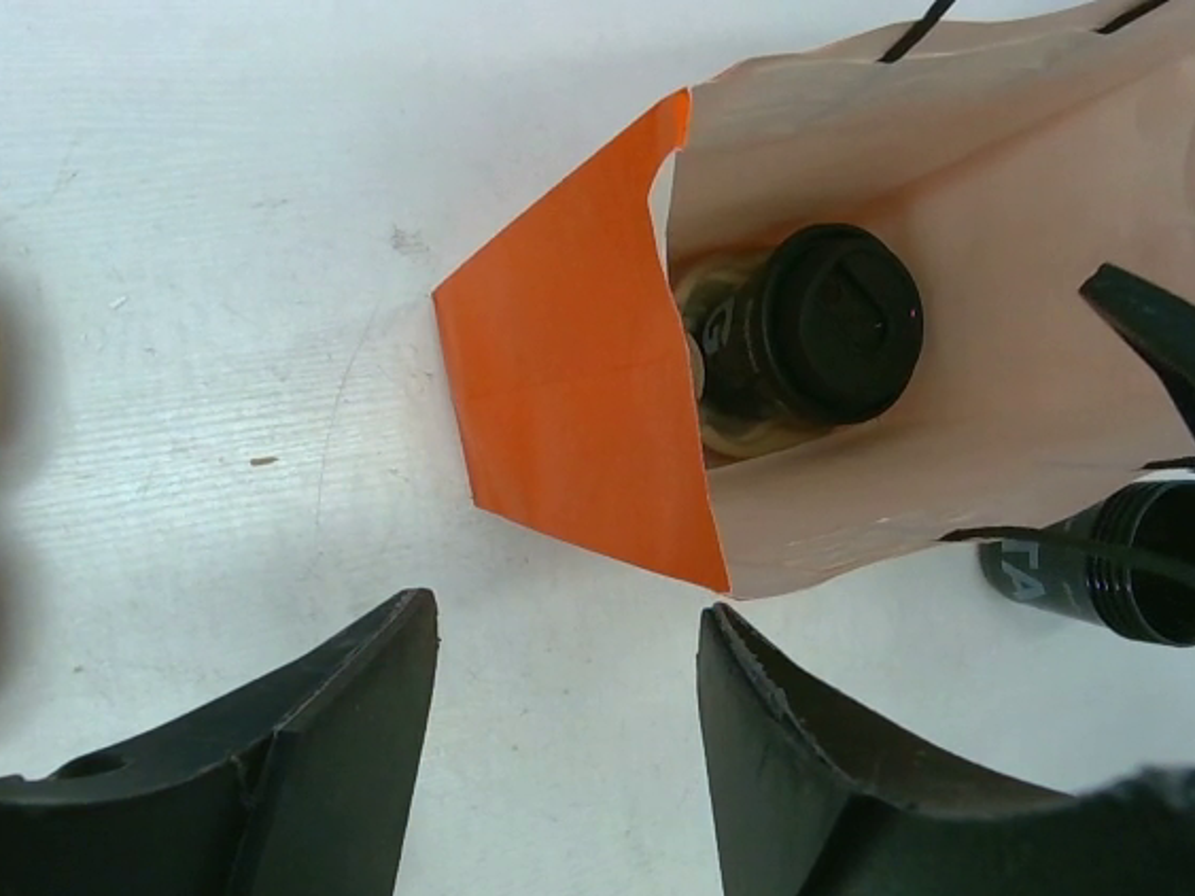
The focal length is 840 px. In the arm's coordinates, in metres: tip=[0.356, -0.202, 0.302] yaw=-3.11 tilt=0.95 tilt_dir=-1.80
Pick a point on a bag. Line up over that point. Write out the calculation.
Bag: pixel (1024, 153)
Where the gripper would land: (392, 562)
Gap right in the image ≈ 0.217 m
Gap up in the image ≈ 0.164 m
Image right, in the arm's axes = (cos(yaw), sin(yaw)) = (cos(-3.11), sin(-3.11)) = (-1.000, -0.032)
Image up, in the arm's axes = (-sin(yaw), cos(yaw)) = (0.032, -1.000)
Move = gap right * image right + gap up * image up = 0.217 * (-1.000, -0.032) + 0.164 * (0.032, -1.000) = (-0.212, -0.171) m
Goal = tip + move = (0.356, -0.202) + (-0.212, -0.171) = (0.144, -0.373) m
Length of the move = sqrt((-0.212)^2 + (-0.171)^2) = 0.272 m
Lined up before moving (within 0.02 m)? 0.272 >= 0.02, so no
